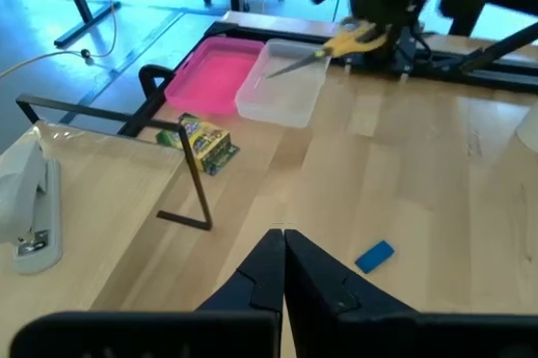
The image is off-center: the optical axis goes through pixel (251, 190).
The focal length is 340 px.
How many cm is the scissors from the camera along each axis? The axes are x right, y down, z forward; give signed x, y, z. (13.6, -19.5, 42.8)
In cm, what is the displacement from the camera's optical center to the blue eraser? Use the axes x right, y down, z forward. (16.0, 7.7, 41.5)
